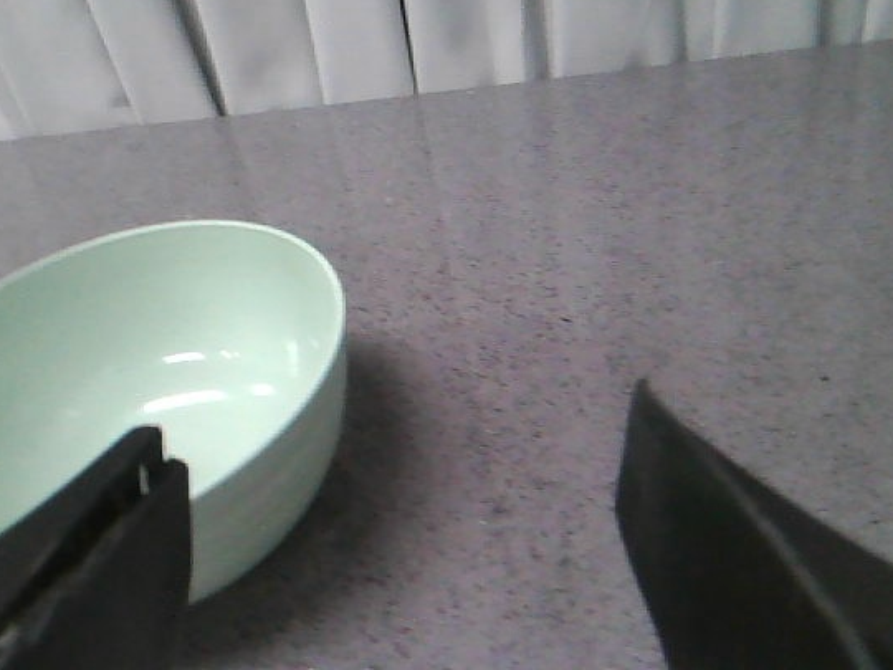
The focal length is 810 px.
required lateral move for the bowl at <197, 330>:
Left
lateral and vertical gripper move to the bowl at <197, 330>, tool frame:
Left: 4.0 inches and down: 4.6 inches
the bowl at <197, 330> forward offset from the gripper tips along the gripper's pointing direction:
11.4 inches
